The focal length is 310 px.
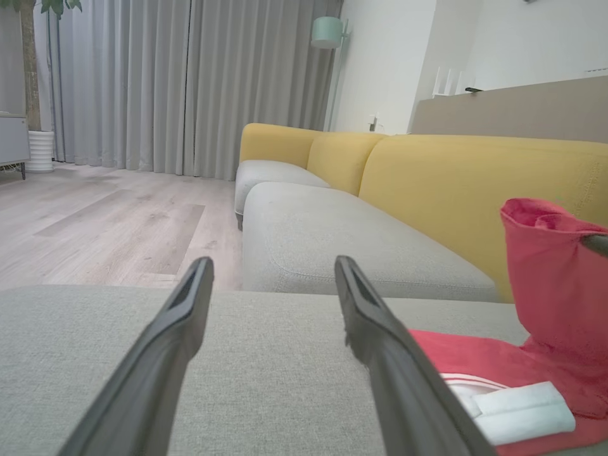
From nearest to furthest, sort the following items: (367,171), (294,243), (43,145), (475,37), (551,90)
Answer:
(294,243) → (551,90) → (367,171) → (475,37) → (43,145)

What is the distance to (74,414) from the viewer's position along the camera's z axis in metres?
0.198

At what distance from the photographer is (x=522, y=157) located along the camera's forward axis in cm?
82.3

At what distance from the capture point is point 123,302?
35.9cm

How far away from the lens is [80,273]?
1.073 metres

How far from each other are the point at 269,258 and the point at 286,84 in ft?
10.675

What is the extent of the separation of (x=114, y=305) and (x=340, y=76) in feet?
11.204

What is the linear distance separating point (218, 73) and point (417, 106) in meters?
2.323

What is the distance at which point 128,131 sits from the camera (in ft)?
10.605

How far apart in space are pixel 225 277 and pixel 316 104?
2911 millimetres

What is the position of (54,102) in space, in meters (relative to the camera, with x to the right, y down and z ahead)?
(-2.624, -1.334, 2.992)

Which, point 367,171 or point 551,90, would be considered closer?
point 551,90

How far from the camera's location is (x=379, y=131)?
2280 millimetres

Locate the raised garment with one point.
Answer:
(569, 317)

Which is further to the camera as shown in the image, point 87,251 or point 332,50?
point 332,50

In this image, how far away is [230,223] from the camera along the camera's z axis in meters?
1.976

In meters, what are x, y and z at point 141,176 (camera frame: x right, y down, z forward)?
(-1.672, -0.537, 3.044)

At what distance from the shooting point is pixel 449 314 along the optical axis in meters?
0.458
